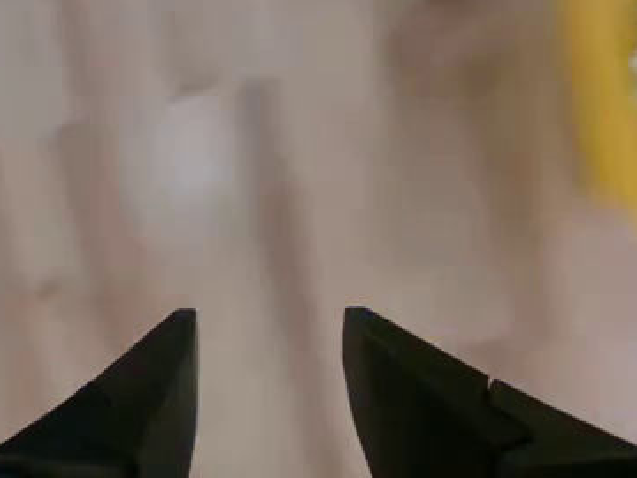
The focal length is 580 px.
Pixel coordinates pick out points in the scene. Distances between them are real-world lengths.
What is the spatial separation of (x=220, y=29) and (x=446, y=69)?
95mm

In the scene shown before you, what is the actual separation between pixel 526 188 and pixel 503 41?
0.060m

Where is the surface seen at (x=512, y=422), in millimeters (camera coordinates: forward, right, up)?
(68, 21, -21)

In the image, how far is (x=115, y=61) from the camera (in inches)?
9.35

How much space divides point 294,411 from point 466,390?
195 millimetres

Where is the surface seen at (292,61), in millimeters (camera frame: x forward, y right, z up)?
(242, -11, 74)

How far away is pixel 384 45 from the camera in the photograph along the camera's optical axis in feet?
0.797

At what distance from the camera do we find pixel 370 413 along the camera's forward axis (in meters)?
0.093

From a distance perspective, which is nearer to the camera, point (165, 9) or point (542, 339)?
point (165, 9)

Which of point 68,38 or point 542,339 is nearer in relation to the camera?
point 68,38

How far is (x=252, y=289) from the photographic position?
0.252 meters

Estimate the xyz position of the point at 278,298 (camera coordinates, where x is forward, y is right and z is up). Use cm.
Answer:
(25.3, -1.8, -2.6)

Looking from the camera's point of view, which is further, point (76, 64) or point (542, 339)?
point (542, 339)

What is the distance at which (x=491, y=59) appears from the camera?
0.246 metres

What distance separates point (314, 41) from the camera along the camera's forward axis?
241 mm

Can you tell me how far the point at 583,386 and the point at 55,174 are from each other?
0.811ft

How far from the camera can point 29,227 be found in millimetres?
244

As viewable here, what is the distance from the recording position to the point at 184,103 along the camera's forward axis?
24.1 centimetres

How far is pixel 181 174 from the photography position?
0.803 feet

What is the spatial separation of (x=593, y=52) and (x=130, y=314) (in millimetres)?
216

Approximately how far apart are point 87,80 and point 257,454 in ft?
0.603
